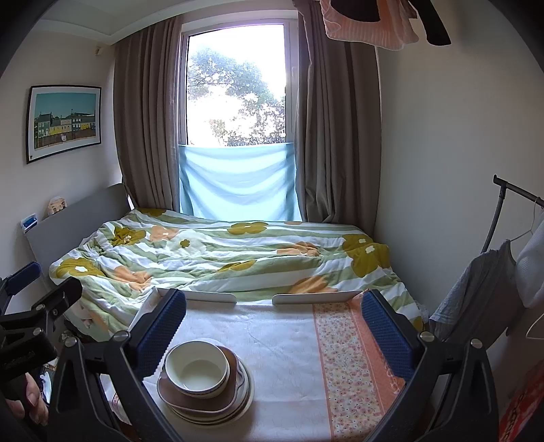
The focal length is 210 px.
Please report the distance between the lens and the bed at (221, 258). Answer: 47.3 inches
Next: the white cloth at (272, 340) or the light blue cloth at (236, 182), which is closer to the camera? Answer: the white cloth
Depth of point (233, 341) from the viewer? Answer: 19.1 inches
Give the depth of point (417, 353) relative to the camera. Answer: 2.4 inches
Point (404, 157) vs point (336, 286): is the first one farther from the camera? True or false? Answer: true
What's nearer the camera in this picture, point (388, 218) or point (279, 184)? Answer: point (388, 218)
